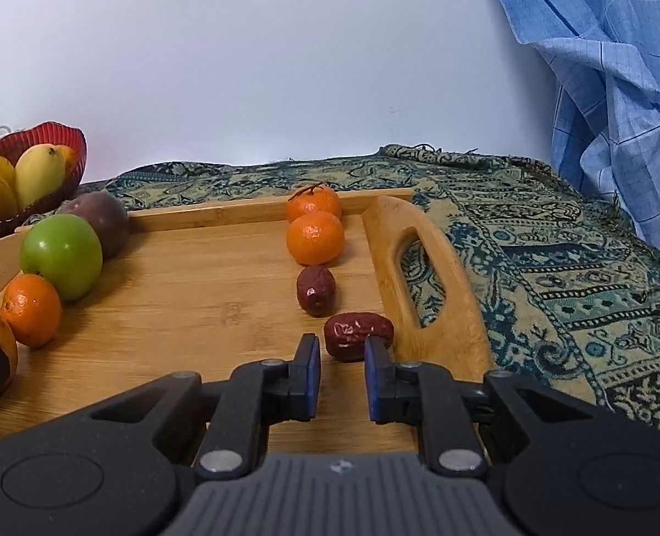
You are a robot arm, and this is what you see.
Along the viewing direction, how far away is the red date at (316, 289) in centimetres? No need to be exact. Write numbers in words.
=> twenty-one centimetres
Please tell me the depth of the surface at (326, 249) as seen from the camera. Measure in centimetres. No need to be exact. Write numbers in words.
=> twenty-five centimetres
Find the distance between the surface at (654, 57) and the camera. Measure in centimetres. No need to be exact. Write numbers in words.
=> forty centimetres
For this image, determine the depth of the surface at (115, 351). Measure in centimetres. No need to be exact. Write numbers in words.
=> twenty centimetres
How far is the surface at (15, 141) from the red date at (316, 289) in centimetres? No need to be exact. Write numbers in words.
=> sixty-two centimetres
